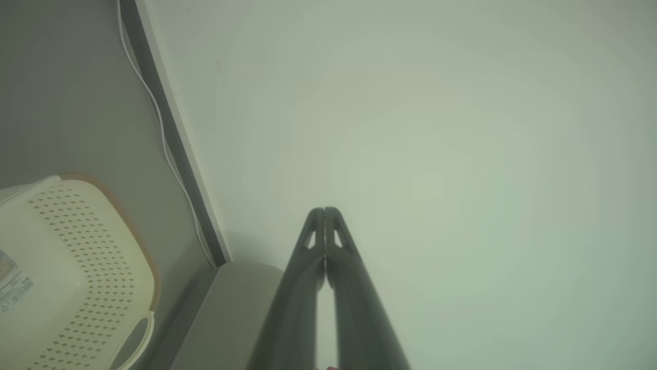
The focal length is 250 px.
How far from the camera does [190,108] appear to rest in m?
0.674

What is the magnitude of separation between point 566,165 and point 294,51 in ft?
2.650

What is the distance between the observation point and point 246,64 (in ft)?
2.013

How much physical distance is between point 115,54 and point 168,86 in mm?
124

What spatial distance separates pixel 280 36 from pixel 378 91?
0.883 feet

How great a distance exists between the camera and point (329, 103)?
25.57 inches

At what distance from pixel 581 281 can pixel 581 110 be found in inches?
25.84

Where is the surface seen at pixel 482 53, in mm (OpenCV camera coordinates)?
(359, -340, 571)

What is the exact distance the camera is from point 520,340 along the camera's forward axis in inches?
41.11

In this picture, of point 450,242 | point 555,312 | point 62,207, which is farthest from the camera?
point 555,312

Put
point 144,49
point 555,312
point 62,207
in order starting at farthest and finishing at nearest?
1. point 555,312
2. point 144,49
3. point 62,207

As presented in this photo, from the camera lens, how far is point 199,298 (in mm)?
730

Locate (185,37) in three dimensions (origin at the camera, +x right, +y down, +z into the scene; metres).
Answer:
(-0.352, -0.392, 0.587)

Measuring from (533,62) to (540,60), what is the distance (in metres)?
0.017

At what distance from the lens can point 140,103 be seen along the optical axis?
0.622 metres

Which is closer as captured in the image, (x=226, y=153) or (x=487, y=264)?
(x=226, y=153)

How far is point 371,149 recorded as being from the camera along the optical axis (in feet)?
2.312

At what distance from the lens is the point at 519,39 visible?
0.551 metres

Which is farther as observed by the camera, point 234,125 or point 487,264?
point 487,264

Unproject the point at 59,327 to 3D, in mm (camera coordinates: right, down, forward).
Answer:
(-472, 225, 402)

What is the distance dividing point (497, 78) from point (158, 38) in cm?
84.0

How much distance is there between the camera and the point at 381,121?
664mm

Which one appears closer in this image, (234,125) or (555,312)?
(234,125)
